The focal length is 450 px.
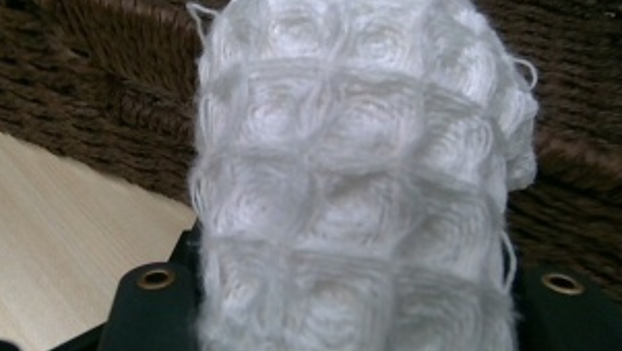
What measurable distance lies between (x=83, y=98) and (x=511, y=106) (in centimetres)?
15.6

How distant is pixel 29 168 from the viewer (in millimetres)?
226

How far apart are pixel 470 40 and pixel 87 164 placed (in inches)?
8.09

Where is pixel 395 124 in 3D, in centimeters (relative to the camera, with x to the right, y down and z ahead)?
(1.2, -0.7, 6.5)

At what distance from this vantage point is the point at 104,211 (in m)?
0.217

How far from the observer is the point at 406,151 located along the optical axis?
0.064 metres

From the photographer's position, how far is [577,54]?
0.300 m

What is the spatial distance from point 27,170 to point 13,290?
0.214 feet

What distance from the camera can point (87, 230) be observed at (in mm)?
210

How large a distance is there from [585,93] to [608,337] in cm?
26.0

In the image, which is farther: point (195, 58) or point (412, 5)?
point (195, 58)

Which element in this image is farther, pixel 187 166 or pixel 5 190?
pixel 5 190

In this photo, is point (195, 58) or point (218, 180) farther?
point (195, 58)

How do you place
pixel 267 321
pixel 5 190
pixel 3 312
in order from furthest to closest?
pixel 5 190, pixel 3 312, pixel 267 321

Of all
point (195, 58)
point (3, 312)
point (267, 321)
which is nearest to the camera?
point (267, 321)

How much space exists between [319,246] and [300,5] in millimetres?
36

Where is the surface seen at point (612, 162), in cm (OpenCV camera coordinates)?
(6.8, -0.3, 10.4)

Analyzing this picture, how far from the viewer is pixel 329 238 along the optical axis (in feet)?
0.204

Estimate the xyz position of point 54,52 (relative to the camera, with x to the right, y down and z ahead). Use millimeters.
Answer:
(-88, -42, 149)

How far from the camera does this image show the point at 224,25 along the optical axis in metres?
0.073

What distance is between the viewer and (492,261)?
2.66 inches

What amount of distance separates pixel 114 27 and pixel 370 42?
0.089 m

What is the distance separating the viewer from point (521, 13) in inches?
12.62
